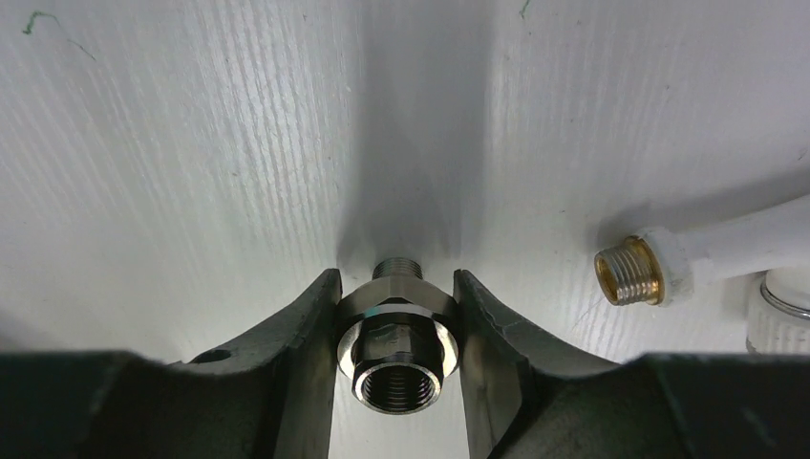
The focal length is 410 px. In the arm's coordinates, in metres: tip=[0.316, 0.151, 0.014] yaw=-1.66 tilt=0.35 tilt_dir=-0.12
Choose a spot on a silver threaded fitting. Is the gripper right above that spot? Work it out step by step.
Silver threaded fitting: at (389, 265)
Where the gripper would land: (398, 277)
Gap right in the image ≈ -0.003 m
Gap up in the image ≈ 0.002 m
Image right, in the arm's axes = (cos(yaw), sin(yaw)) = (cos(-1.66), sin(-1.66)) = (-0.089, -0.996)
Image up, in the arm's axes = (-sin(yaw), cos(yaw)) = (0.996, -0.089)
Move = gap right * image right + gap up * image up = -0.003 * (-0.089, -0.996) + 0.002 * (0.996, -0.089) = (0.002, 0.003) m
New position = tip + move = (0.316, 0.151) + (0.002, 0.003) = (0.318, 0.154) m
Length of the move = sqrt(0.002^2 + 0.003^2) = 0.004 m
Lined up (within 0.02 m)? 0.004 < 0.02, so yes
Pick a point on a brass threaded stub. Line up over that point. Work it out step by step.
Brass threaded stub: at (626, 263)
Where the gripper would land: (398, 277)
Gap right in the image ≈ 0.075 m
Gap up in the image ≈ 0.013 m
Image right, in the arm's axes = (cos(yaw), sin(yaw)) = (cos(-1.66), sin(-1.66)) = (-0.089, -0.996)
Image up, in the arm's axes = (-sin(yaw), cos(yaw)) = (0.996, -0.089)
Move = gap right * image right + gap up * image up = 0.075 * (-0.089, -0.996) + 0.013 * (0.996, -0.089) = (0.006, -0.076) m
New position = tip + move = (0.316, 0.151) + (0.006, -0.076) = (0.322, 0.075) m
Length of the move = sqrt(0.006^2 + (-0.076)^2) = 0.076 m
Lined up already (within 0.02 m)? 0.076 >= 0.02, so no
